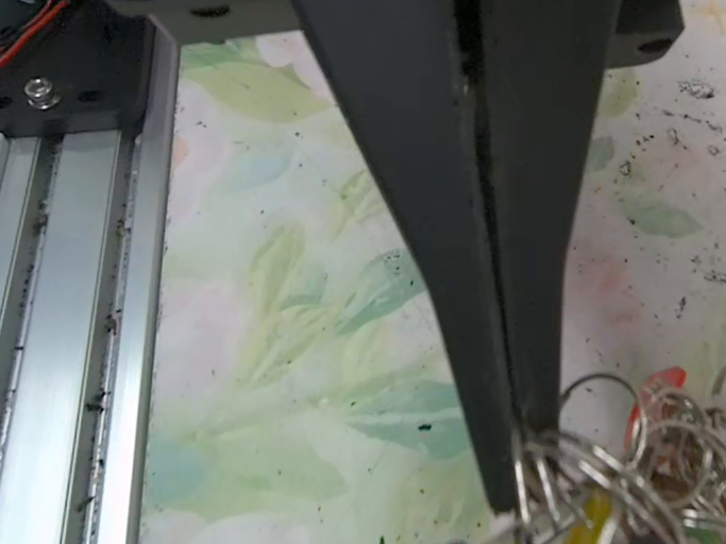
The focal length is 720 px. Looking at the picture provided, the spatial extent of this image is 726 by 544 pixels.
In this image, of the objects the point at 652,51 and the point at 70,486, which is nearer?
the point at 652,51

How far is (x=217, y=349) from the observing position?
28.5cm

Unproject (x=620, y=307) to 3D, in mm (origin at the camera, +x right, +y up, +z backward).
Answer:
(103, -14, -275)

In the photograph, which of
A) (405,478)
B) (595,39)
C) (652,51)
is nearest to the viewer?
(595,39)

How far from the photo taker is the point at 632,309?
0.27m

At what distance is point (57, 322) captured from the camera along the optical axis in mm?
300

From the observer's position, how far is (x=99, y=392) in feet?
0.96

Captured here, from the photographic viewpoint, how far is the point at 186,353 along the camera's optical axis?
0.29 m

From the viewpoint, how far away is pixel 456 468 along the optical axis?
0.838ft

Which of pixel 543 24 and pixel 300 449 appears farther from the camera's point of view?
pixel 300 449

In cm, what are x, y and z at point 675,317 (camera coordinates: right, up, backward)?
(12.5, -1.8, -27.0)

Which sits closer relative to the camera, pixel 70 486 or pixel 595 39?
pixel 595 39

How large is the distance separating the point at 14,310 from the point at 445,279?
245mm

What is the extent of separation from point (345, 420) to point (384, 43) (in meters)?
0.19

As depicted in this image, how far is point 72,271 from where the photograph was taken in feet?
1.02

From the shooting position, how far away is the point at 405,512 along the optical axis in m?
0.25

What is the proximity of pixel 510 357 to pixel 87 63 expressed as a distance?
0.29m

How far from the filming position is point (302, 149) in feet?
1.06

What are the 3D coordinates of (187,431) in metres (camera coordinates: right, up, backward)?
(-0.054, -0.048, -0.273)

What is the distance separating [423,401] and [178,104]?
6.63 inches

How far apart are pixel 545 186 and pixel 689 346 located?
19.8 cm

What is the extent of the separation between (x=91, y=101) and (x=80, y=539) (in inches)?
6.29

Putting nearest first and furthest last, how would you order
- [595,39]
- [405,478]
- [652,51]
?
[595,39] < [652,51] < [405,478]
